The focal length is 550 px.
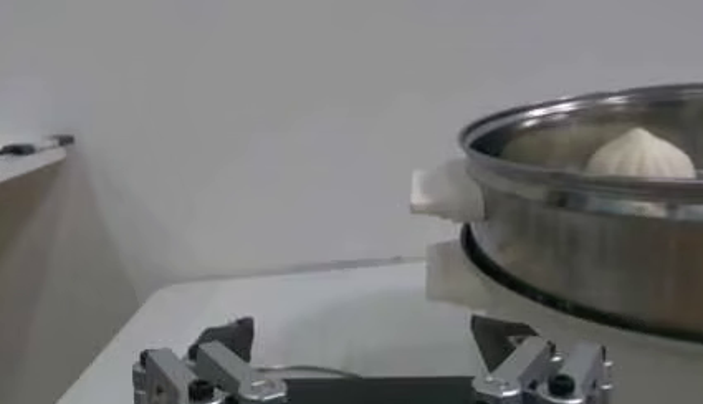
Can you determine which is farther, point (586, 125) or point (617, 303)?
point (586, 125)

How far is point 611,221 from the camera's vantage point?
24.1 cm

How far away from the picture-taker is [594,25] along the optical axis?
62.8cm

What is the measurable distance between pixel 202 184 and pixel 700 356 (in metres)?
0.595

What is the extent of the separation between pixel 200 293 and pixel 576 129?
1.597ft

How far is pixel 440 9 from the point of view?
0.632 m

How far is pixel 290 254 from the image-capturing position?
733 millimetres

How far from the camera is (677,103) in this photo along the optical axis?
0.438 m

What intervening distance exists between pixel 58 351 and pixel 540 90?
763 millimetres

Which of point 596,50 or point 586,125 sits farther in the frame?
point 596,50

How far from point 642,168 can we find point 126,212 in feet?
2.013

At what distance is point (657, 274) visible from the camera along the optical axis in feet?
0.774

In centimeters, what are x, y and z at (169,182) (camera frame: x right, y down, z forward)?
(-24.1, -2.5, 71.2)

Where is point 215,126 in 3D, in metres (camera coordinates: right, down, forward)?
(-0.173, -0.096, 0.688)

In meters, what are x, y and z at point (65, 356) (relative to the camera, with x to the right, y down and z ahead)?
(-0.427, 0.230, 0.794)

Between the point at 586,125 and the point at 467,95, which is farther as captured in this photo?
the point at 467,95

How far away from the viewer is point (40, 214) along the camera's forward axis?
0.731 meters

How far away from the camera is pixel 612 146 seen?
415 millimetres

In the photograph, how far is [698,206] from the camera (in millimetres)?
218

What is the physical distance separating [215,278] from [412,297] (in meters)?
0.283

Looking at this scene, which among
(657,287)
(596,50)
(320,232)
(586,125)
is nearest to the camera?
(657,287)

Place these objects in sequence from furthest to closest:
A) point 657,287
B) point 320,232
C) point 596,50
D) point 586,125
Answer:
point 320,232, point 596,50, point 586,125, point 657,287

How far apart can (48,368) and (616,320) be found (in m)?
0.820
